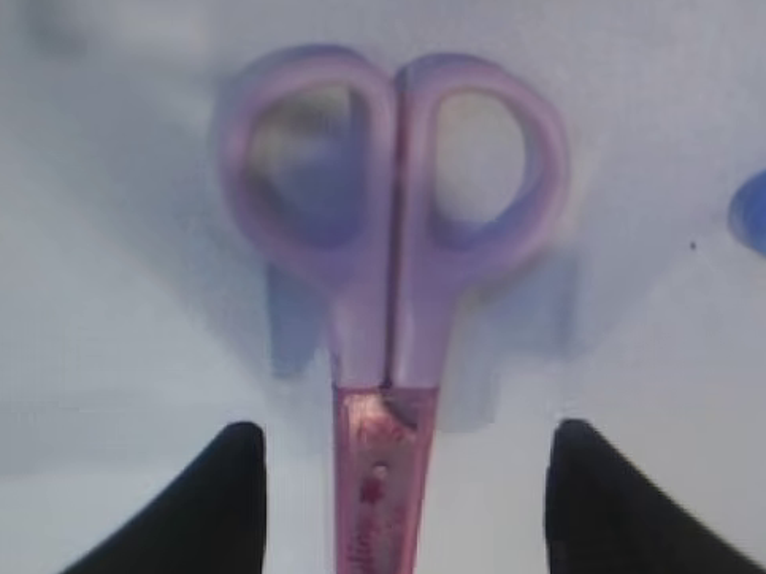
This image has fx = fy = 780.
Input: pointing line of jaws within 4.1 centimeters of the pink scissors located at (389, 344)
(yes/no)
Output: Yes.
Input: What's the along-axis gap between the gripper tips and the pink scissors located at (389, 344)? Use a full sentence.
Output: Moving straight along its axis, the tool tip reaches the level of the pink scissors located at (389, 344) after 0.021 meters.
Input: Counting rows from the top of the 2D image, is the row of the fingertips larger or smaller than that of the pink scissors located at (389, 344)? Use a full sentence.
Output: The row number is larger for the fingertips.
